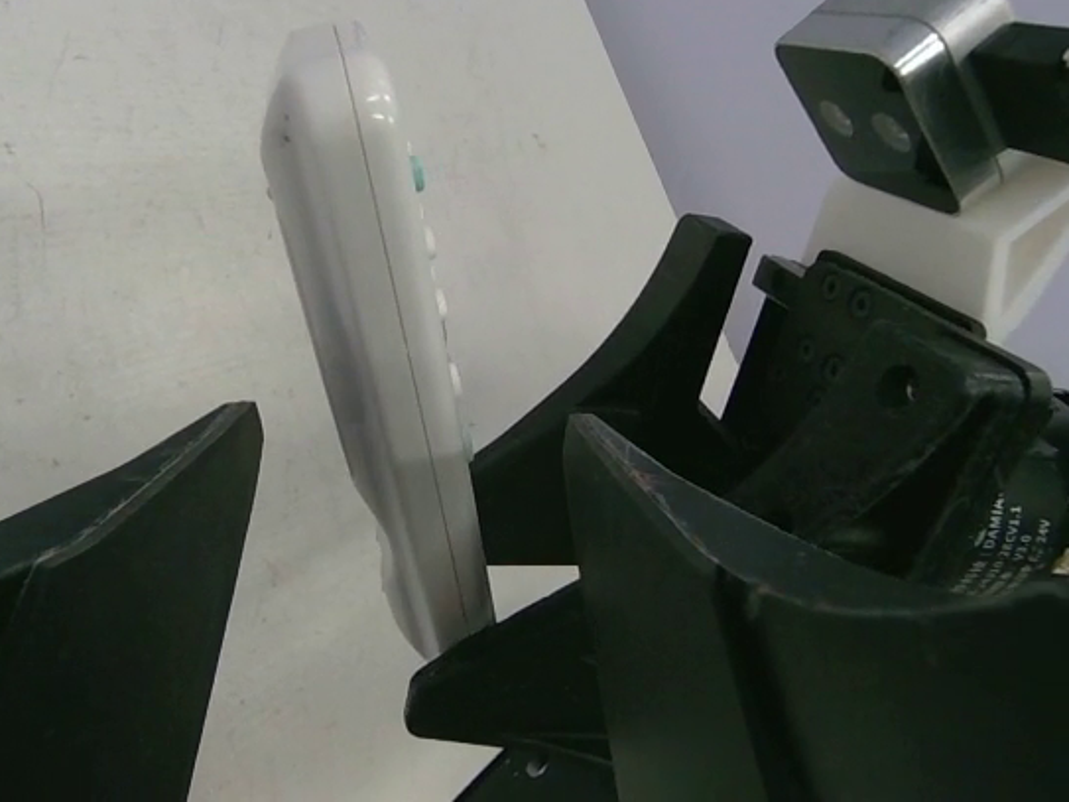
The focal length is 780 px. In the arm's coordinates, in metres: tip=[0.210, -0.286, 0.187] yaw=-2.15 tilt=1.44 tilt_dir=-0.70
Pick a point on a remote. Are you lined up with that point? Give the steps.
Remote: pixel (345, 172)
Where the gripper would land if lowered vertically: (63, 563)
Error right in the picture ≈ -0.046 m (measured in the arm's xy plane; from this camera angle, the point appears right of the landing spot)
Error up in the picture ≈ 0.013 m
Picture right, in the arm's axes = (cos(yaw), sin(yaw)) = (cos(-2.15), sin(-2.15)) = (-0.547, -0.837)
Picture up, in the arm's axes = (-sin(yaw), cos(yaw)) = (0.837, -0.547)
Move = error right · picture right + error up · picture up = -0.046 · (-0.547, -0.837) + 0.013 · (0.837, -0.547) = (0.036, 0.031) m
New position = tip + move = (0.210, -0.286) + (0.036, 0.031) = (0.246, -0.255) m
Distance to move = √(0.036² + 0.031²) = 0.048 m
Lined up (within 0.02 m)? 0.048 ≥ 0.02, so no
